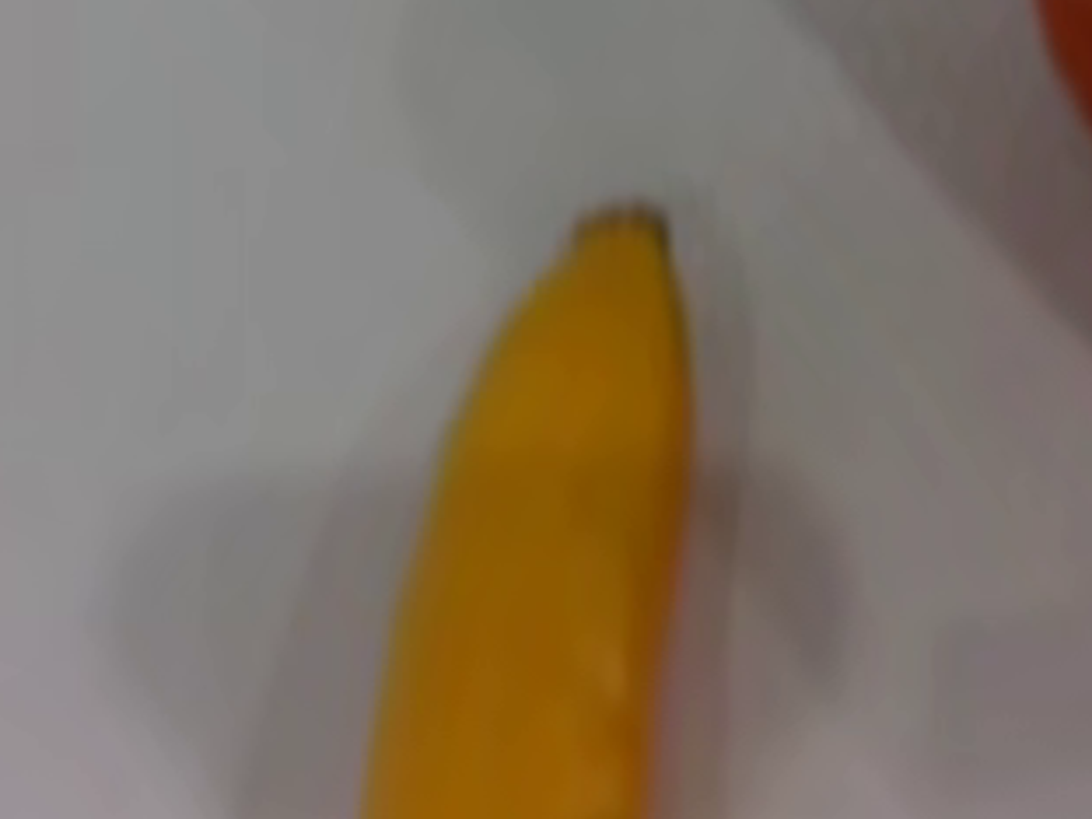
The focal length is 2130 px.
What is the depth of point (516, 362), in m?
0.300
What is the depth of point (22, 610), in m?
0.321
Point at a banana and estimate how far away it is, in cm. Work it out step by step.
Location: (537, 596)
Opposite edges: (402, 585), (674, 607)
Span in the image = sqrt((674 - 402)^2 + (607 - 585)^2) = 273 px
Actual span: about 3.7 cm
Depth = focal length * actual span / span in the image = 2130 * 3.7 / 273 = 28.9 cm
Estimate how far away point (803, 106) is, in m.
0.350
